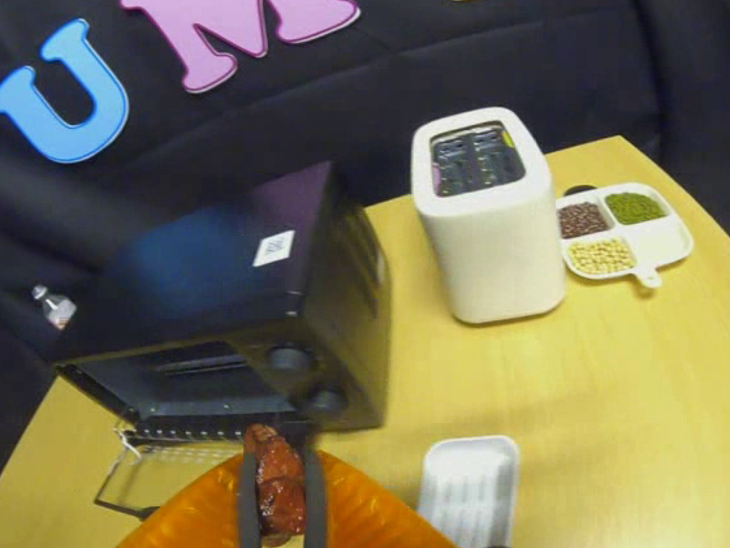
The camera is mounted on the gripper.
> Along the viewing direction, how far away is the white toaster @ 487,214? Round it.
It's roughly 13 in from the lens.
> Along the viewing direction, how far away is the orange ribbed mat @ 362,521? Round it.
It's roughly 3 in from the lens.
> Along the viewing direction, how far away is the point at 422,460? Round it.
It's roughly 13 in from the lens.
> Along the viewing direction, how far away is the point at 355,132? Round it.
It's roughly 29 in from the lens.
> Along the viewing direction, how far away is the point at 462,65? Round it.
It's roughly 25 in from the lens.
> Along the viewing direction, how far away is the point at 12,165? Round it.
It's roughly 27 in from the lens.
